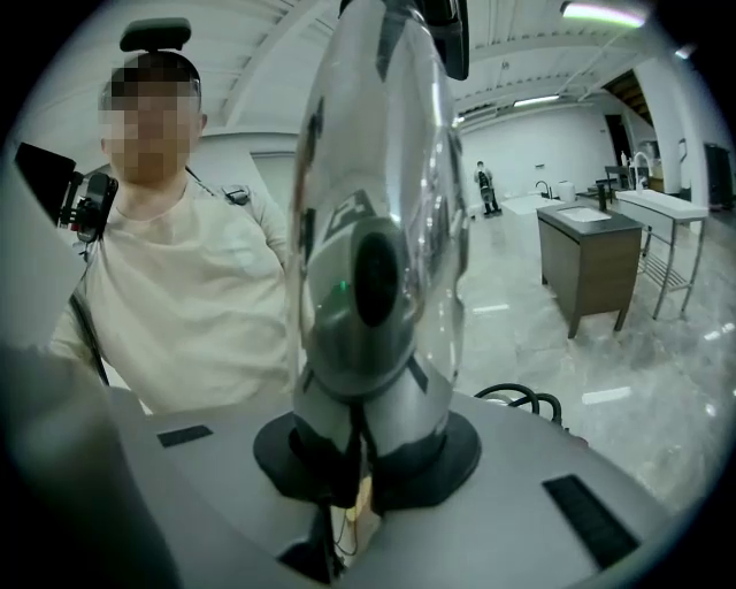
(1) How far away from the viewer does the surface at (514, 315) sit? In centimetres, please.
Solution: 119.9
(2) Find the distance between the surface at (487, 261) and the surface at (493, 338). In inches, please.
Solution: 56.0
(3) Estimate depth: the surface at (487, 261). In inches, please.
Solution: 83.2
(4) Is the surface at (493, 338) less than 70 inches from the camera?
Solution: Yes
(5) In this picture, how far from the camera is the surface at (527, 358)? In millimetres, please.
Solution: 873
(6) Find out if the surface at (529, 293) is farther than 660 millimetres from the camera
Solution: Yes
